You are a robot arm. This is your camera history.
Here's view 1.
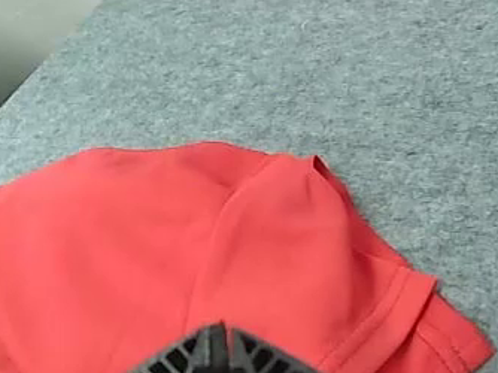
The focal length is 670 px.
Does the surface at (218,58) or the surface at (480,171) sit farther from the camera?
surface at (218,58)
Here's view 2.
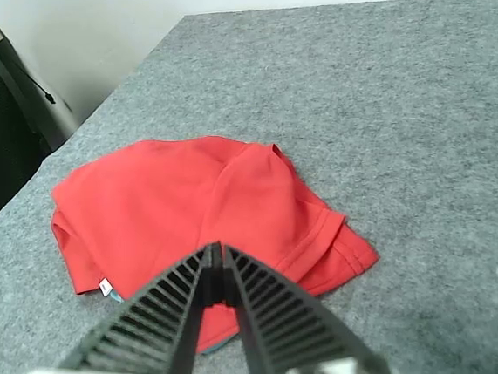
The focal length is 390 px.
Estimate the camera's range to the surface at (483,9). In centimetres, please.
39.0
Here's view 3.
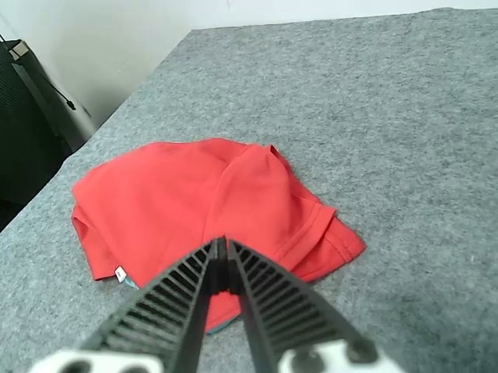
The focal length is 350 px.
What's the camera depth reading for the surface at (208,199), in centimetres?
27.0
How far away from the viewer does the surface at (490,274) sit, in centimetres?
21.7
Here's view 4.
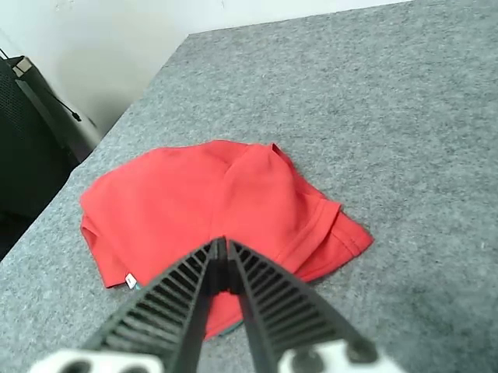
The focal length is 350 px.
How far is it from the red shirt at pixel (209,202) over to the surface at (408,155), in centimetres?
16.5
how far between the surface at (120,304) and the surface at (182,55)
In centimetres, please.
40.2
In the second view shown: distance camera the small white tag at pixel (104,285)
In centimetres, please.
28.6
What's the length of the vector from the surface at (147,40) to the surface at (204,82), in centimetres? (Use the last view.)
25.3
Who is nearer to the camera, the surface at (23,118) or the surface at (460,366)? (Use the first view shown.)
surface at (460,366)
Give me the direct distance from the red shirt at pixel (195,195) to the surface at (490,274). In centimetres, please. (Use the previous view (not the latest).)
20.5
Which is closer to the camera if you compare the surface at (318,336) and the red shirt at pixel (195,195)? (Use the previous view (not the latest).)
surface at (318,336)
